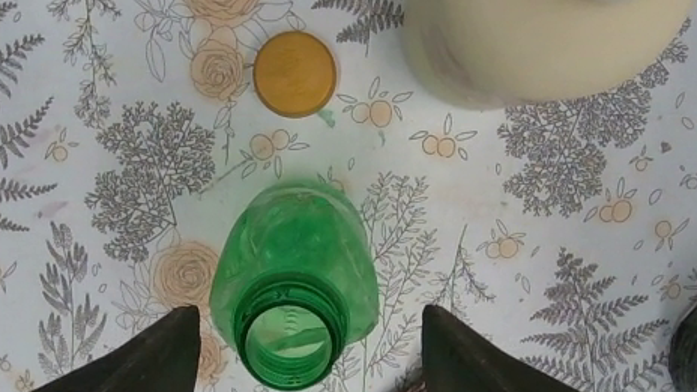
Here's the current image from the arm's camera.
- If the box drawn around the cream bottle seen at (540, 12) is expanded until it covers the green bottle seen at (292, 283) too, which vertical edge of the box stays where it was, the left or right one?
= right
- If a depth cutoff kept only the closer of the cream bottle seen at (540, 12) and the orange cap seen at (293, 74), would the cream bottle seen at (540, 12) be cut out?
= no
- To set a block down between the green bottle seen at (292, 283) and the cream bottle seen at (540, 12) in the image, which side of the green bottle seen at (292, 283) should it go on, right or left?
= right
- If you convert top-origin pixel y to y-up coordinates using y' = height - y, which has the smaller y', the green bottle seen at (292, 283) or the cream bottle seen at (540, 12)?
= the green bottle
